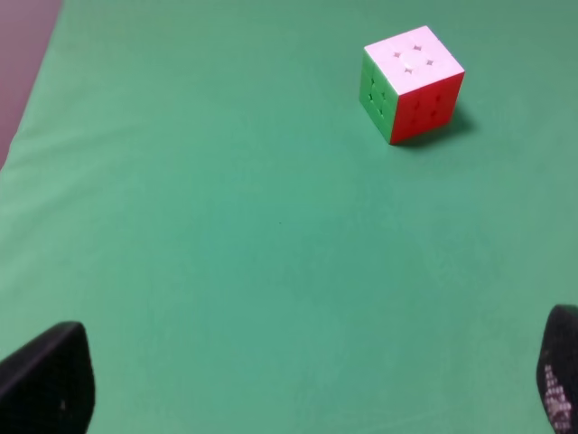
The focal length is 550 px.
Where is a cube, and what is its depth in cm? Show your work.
Position in the image: (412, 79)
Edges: (362, 102), (458, 64)
Span in pixels = √((458 - 362)² + (102 - 64)²) = 103 px
Actual span ≈ 8.0 cm
Distance from the camera = focal length × actual span / span in pixels = 550 × 8.0 / 103 = 42.7 cm
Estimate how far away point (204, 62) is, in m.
0.489
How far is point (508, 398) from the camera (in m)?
0.331
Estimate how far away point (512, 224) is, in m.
0.393
